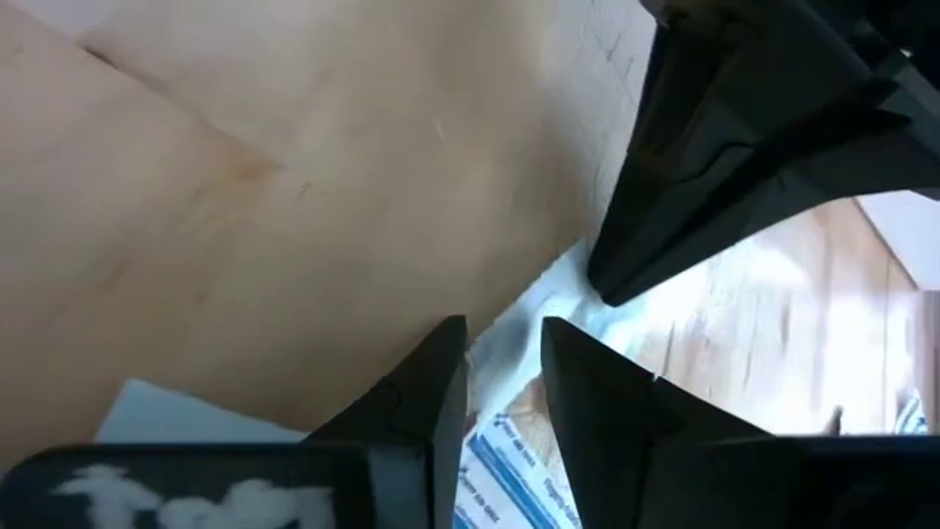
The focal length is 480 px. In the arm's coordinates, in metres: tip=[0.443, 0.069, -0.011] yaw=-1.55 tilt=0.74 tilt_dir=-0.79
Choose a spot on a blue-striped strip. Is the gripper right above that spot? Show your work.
Blue-striped strip: at (514, 485)
Going straight down, the gripper lands at: (513, 345)
Offset right in the image ≈ 0.000 m
Offset up in the image ≈ -0.030 m
Image right, in the arm's axes = (cos(yaw), sin(yaw)) = (cos(-1.55), sin(-1.55)) = (0.021, -1.000)
Image up, in the arm's axes = (-sin(yaw), cos(yaw)) = (1.000, 0.021)
Move = offset right × image right + offset up × image up = 0.000 × (0.021, -1.000) + (-0.030) × (1.000, 0.021) = (-0.030, -0.001) m
Goal = tip + move = (0.443, 0.069) + (-0.030, -0.001) = (0.413, 0.068) m
Length of the move = √((-0.030)² + (-0.001)²) = 0.030 m
Lined up (within 0.02 m)? 0.030 ≥ 0.02, so no
